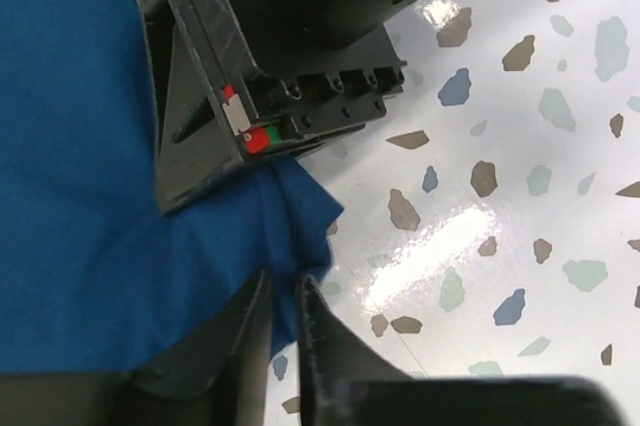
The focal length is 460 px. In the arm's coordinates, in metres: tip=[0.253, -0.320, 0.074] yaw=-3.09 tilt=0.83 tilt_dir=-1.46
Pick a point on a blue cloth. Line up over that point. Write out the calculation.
Blue cloth: at (56, 268)
Spot straight below the gripper: (287, 274)
Gap right in the picture ≈ -0.097 m
Gap up in the picture ≈ -0.002 m
Picture right, in the arm's axes = (cos(yaw), sin(yaw)) = (cos(-3.09), sin(-3.09)) = (-0.999, -0.052)
Picture up, in the arm's axes = (-sin(yaw), cos(yaw)) = (0.052, -0.999)
Move = gap right * picture right + gap up * picture up = -0.097 * (-0.999, -0.052) + (-0.002) * (0.052, -0.999) = (0.097, 0.007) m
Target = tip + move = (0.253, -0.320) + (0.097, 0.007) = (0.350, -0.313) m
Distance to move = sqrt(0.097^2 + 0.007^2) = 0.097 m
Lined up before moving (within 0.02 m)? 0.097 >= 0.02, so no
